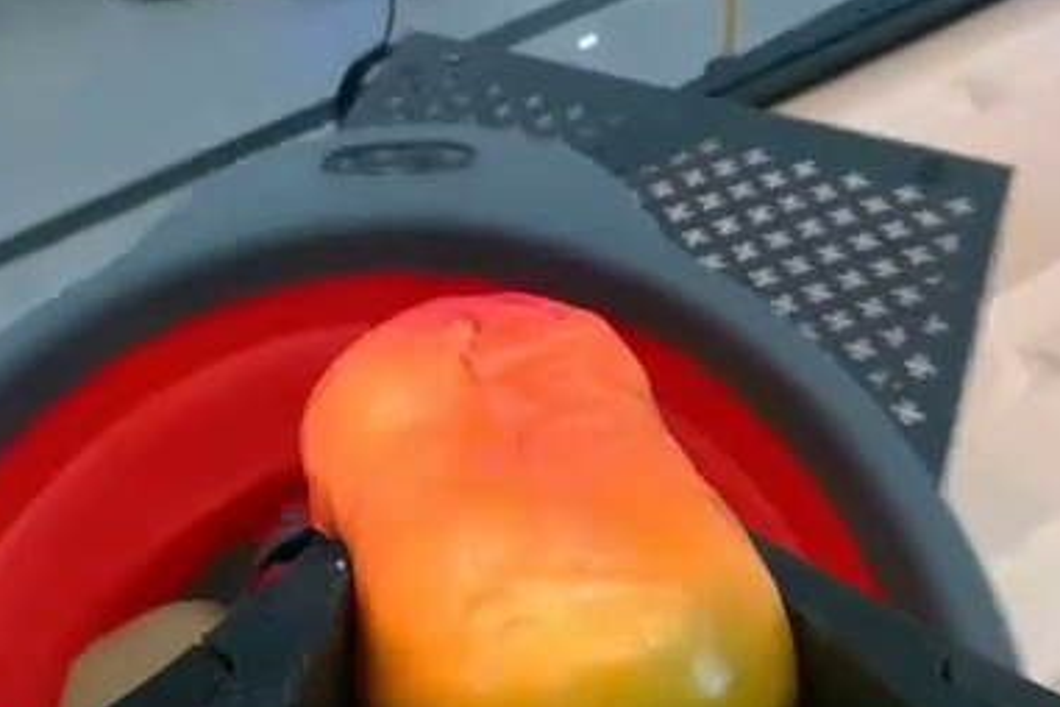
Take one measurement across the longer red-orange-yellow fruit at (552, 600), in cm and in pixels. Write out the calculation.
Real size ≈ 3.8 cm
Endpoints: (362, 640), (757, 559)
Apparent size = √((757 - 362)² + (640 - 559)²) = 403 px
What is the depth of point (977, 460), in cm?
38.3
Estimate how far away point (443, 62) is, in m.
0.34
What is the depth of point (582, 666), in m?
0.07
